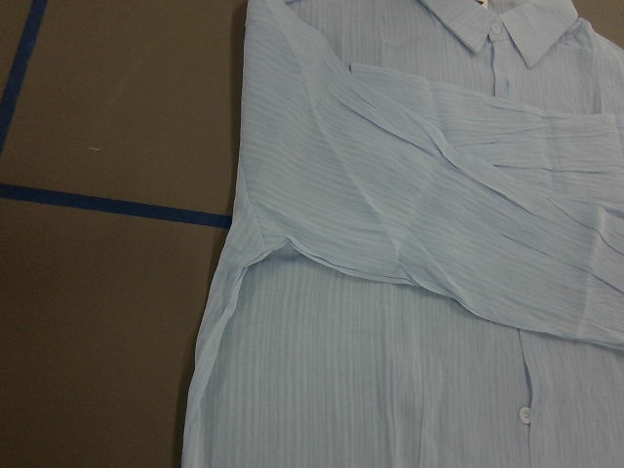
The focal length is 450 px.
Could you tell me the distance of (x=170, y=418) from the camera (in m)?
0.287

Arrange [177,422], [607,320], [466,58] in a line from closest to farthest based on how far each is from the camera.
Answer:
[177,422] → [607,320] → [466,58]

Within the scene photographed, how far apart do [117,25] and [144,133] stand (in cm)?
9.5

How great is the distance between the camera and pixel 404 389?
0.331 meters

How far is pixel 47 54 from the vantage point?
33.3 cm

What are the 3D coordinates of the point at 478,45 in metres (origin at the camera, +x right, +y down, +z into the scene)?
(0.162, -0.187, 0.444)

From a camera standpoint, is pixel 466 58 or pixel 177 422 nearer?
pixel 177 422

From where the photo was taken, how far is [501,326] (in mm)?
367

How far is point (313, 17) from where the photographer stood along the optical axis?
406 mm

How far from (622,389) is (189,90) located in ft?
1.420

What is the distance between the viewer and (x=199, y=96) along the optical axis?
0.355 metres

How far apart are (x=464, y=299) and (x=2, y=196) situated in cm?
34.1

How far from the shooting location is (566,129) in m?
0.447

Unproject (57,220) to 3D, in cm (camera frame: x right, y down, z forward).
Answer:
(-17.0, -1.1, 30.2)

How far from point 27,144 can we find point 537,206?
41.2 cm

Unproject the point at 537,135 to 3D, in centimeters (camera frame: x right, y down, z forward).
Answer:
(21.6, -9.7, 43.4)

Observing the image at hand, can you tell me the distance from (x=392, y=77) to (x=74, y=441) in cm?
36.8

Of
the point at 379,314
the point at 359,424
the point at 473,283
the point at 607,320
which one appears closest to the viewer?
the point at 359,424

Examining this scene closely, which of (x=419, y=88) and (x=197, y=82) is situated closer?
(x=197, y=82)

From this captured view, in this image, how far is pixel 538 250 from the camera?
395 mm

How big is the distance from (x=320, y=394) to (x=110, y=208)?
7.64 inches

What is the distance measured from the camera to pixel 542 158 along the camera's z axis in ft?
1.400

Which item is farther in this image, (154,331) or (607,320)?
(607,320)
